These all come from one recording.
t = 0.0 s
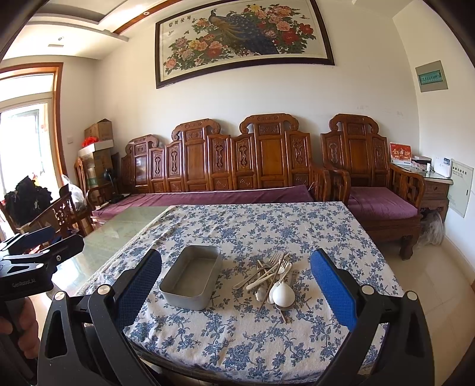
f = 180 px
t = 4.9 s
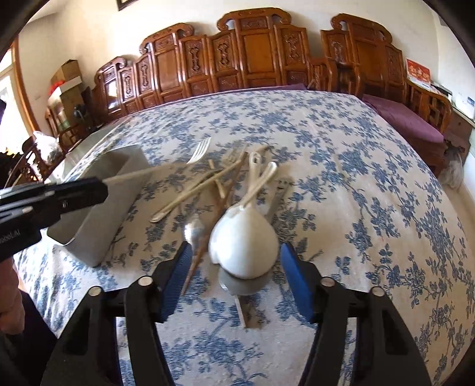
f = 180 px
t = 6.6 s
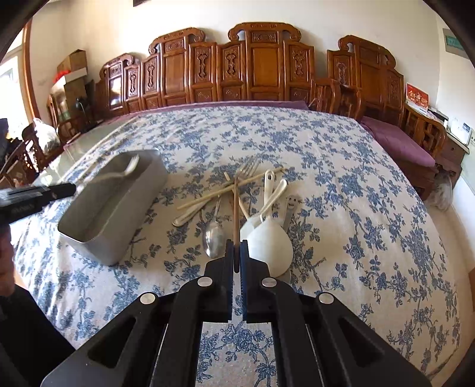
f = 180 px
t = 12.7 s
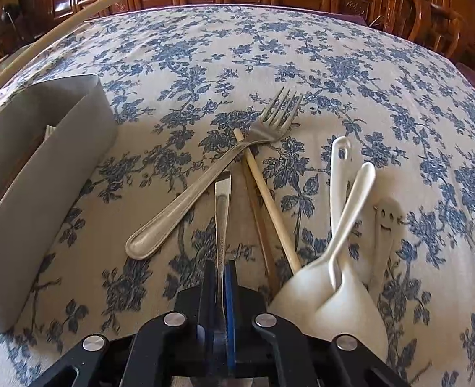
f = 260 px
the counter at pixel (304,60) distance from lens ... 11 inches.
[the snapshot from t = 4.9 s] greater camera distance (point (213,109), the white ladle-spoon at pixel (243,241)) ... Point (213,109).
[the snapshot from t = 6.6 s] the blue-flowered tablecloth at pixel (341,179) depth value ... 12 inches.
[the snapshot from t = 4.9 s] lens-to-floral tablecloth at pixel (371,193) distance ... 7 inches.
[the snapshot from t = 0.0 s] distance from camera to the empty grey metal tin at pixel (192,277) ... 19 inches.
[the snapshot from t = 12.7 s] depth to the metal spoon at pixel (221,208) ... 6 inches.
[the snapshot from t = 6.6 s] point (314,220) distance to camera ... 9 inches.
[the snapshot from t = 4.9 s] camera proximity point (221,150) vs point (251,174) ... Point (251,174).
